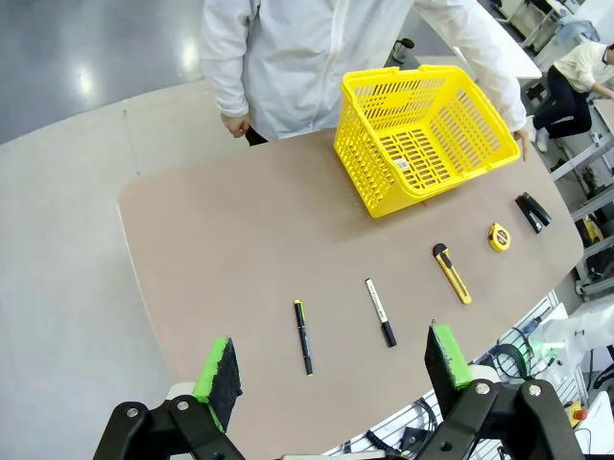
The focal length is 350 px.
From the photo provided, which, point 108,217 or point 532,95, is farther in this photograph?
point 532,95

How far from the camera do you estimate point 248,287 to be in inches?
23.43

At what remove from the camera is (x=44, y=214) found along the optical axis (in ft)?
4.312

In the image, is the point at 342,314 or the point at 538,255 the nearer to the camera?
the point at 342,314

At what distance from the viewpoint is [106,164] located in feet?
4.863

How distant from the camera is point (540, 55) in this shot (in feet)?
8.978

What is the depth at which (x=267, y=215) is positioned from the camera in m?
0.650

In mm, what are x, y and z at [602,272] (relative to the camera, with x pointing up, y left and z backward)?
(-268, -2093, -1797)

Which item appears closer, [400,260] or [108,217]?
[400,260]

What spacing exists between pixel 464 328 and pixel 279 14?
0.730 meters

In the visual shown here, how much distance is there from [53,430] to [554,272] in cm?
190.9

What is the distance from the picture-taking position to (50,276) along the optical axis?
123.3 centimetres

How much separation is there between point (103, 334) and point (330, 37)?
1.340m

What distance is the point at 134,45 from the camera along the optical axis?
5.870ft

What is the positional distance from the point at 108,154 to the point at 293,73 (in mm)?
1257

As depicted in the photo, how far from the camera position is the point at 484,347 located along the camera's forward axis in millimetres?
665

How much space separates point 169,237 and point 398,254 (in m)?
0.445

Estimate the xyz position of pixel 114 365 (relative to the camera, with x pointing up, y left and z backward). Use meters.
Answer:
(-0.531, 0.777, -1.190)

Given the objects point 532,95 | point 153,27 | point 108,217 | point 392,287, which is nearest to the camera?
point 392,287

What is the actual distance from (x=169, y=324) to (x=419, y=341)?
1.527 feet

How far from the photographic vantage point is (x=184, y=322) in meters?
0.548

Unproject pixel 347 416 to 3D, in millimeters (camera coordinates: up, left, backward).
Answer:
(-322, -73, -554)

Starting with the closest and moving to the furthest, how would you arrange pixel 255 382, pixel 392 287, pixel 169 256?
pixel 255 382
pixel 169 256
pixel 392 287
